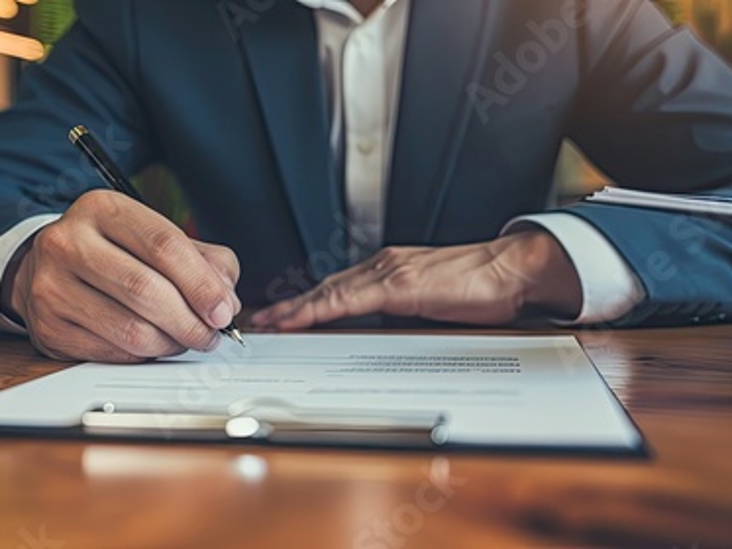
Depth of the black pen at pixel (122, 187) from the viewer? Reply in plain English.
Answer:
The black pen at pixel (122, 187) lies at roughly 59.6 cm from the camera.
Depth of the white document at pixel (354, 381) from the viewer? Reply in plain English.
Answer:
The white document at pixel (354, 381) lies at roughly 48.5 cm from the camera.
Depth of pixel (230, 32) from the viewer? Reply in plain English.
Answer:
Pixel (230, 32) lies at roughly 84.3 cm from the camera.
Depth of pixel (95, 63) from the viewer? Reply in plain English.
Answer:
Pixel (95, 63) lies at roughly 87.2 cm from the camera.
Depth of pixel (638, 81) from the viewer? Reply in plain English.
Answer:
Pixel (638, 81) lies at roughly 82.2 cm from the camera.
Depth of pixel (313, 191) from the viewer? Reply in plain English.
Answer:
Pixel (313, 191) lies at roughly 83.1 cm from the camera.
